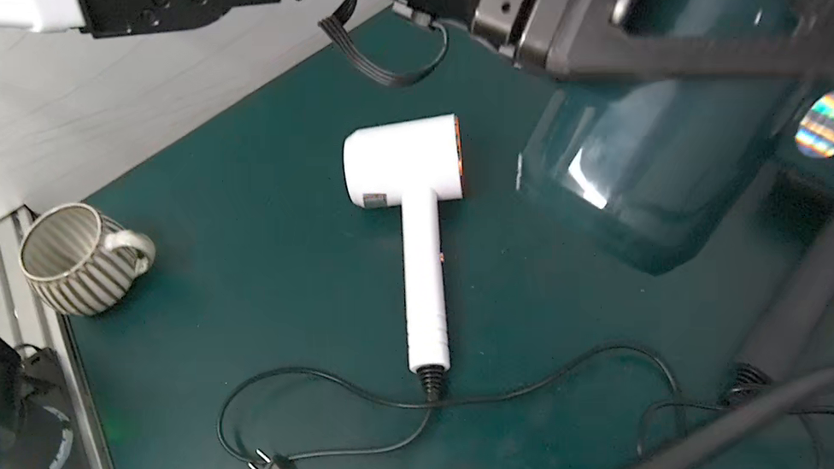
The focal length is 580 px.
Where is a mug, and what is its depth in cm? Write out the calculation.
Pixel: (85, 259)
Edges: (38, 217), (124, 294)
Size in the image = sqrt((124 - 38)^2 + (294 - 217)^2) = 115 px
True size ≈ 11.5 cm
Depth = focal length * true size / size in the image = 580 * 11.5 / 115 = 58.0 cm
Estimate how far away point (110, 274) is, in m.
0.582
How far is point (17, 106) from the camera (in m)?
0.632
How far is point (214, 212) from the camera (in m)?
0.657
